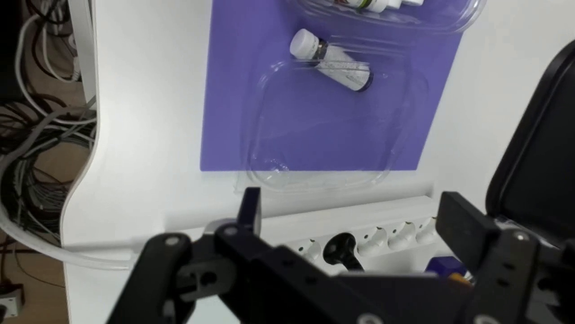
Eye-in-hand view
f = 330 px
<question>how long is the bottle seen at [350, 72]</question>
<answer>3.2 inches.</answer>
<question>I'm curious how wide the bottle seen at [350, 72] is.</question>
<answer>1.0 inches.</answer>
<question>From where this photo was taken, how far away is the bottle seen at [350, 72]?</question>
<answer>11.3 inches.</answer>
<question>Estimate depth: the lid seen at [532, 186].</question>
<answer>17.9 inches.</answer>
